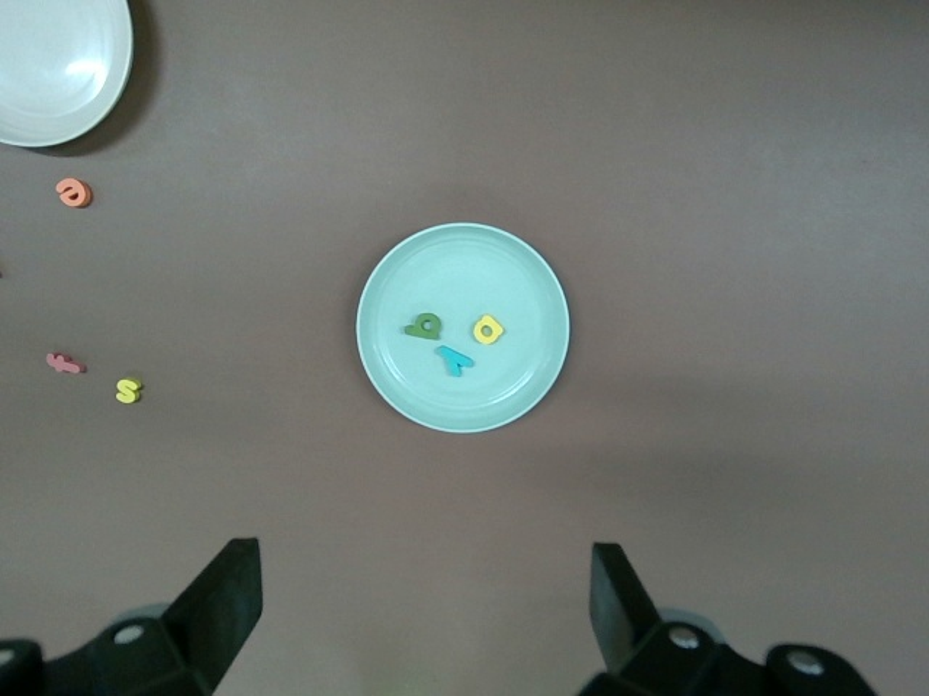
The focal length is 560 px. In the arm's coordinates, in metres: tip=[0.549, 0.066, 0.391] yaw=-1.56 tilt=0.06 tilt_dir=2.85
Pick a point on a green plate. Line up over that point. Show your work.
Green plate: at (420, 400)
Where the gripper would land: (460, 341)
Offset right in the picture ≈ -0.041 m
Offset up in the picture ≈ -0.059 m
Picture right, in the arm's axes = (cos(yaw), sin(yaw)) = (cos(-1.56), sin(-1.56)) = (0.011, -1.000)
Picture up, in the arm's axes = (-sin(yaw), cos(yaw)) = (1.000, 0.011)
Move = offset right * picture right + offset up * picture up = -0.041 * (0.011, -1.000) + (-0.059) * (1.000, 0.011) = (-0.059, 0.040) m
New position = tip + move = (0.549, 0.066) + (-0.059, 0.040) = (0.490, 0.106) m
Length of the move = sqrt((-0.059)^2 + 0.040^2) = 0.071 m
Already lined up (within 0.02 m)? 0.071 >= 0.02, so no
